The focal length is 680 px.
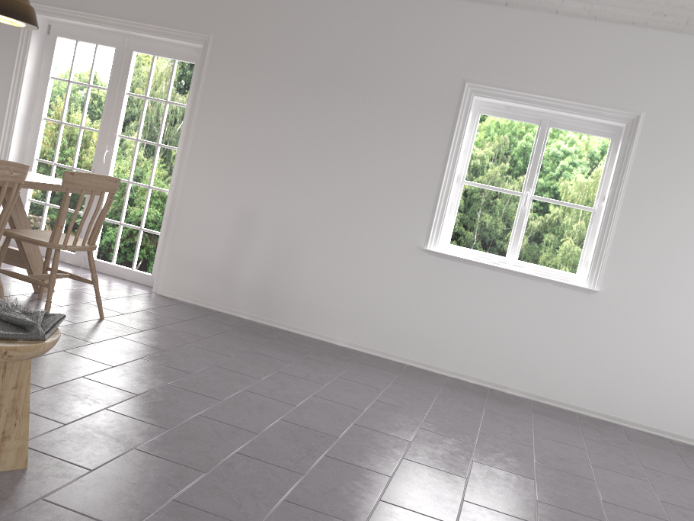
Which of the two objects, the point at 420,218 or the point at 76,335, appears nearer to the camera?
the point at 76,335

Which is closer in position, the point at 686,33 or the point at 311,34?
the point at 686,33

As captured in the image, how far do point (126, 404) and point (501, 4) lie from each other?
3595mm

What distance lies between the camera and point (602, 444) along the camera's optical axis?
158 inches

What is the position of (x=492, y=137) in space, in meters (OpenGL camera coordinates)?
(1.07, 0.91, -4.95)

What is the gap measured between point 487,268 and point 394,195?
0.85 meters

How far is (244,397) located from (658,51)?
3.48 m

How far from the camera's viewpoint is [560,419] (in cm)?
438

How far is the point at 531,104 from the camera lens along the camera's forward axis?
15.4 feet

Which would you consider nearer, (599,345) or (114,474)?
(114,474)

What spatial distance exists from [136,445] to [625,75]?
3.83m

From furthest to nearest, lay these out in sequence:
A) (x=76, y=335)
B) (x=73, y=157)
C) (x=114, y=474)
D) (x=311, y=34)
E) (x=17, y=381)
(x=73, y=157) > (x=311, y=34) > (x=76, y=335) > (x=114, y=474) > (x=17, y=381)

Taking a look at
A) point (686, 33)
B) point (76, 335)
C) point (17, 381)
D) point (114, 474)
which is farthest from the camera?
point (686, 33)

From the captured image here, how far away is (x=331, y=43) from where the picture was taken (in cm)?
503

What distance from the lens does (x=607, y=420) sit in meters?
4.60

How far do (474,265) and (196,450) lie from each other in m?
2.71

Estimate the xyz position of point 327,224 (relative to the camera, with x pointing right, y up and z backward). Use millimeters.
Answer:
(-142, 269, -5081)

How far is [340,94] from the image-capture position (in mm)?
5025

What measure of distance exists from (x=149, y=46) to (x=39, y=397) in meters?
3.64

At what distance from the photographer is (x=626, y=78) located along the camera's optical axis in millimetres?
4508

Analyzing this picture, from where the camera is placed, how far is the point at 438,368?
4901 millimetres

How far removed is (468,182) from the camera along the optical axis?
16.4 feet

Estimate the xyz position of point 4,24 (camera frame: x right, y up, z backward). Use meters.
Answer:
(-2.89, 1.99, -5.76)
